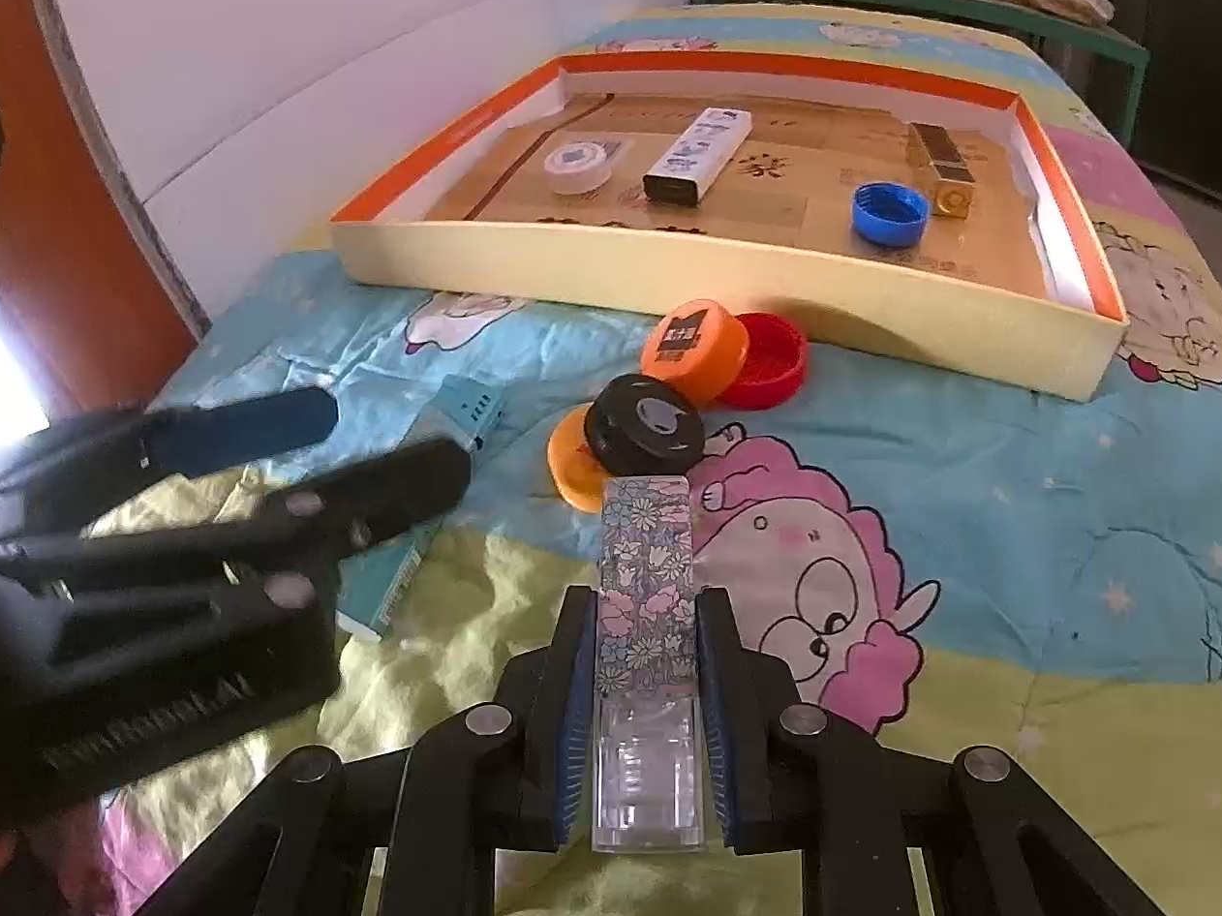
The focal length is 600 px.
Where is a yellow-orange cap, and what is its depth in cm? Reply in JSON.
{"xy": [574, 460], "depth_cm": 15.0}
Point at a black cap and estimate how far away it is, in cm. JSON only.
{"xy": [645, 421], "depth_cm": 14.6}
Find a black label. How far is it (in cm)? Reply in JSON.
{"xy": [682, 333], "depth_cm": 16.3}
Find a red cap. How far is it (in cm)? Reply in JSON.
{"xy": [768, 358], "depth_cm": 17.0}
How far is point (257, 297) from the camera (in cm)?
25.2
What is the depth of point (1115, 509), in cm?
13.1
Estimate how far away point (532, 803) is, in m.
0.063
